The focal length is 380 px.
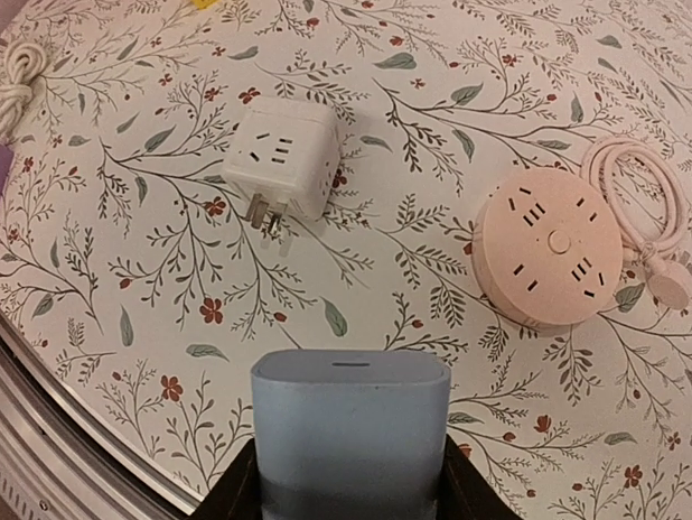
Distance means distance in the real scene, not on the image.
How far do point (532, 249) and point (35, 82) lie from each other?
1.787 feet

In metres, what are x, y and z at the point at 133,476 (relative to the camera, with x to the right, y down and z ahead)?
(-0.161, 0.165, 0.228)

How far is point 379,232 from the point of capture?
0.25 meters

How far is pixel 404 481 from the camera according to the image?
0.232 ft

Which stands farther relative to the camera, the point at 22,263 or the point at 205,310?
the point at 22,263

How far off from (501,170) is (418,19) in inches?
6.27

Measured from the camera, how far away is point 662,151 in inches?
9.62

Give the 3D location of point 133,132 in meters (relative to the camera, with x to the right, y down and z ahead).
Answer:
(-0.184, -0.110, 0.284)

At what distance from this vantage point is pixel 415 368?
0.08 m

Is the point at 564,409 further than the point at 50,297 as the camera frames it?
No

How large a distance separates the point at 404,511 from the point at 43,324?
1.077 ft

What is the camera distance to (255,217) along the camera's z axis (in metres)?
0.23

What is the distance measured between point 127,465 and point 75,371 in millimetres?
85

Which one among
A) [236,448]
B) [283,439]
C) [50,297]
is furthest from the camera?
[50,297]

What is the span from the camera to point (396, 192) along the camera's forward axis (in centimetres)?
25.3

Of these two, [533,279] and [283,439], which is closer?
[283,439]

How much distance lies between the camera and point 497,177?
0.819 ft

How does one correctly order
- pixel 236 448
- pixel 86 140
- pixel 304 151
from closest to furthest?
pixel 304 151 → pixel 236 448 → pixel 86 140

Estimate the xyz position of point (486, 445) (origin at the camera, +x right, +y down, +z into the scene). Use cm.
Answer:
(8.9, 11.8, 21.3)

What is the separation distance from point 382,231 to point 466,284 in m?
0.06

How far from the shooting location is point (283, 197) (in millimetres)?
214

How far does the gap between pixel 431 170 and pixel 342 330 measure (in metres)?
0.12

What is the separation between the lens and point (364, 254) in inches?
9.65
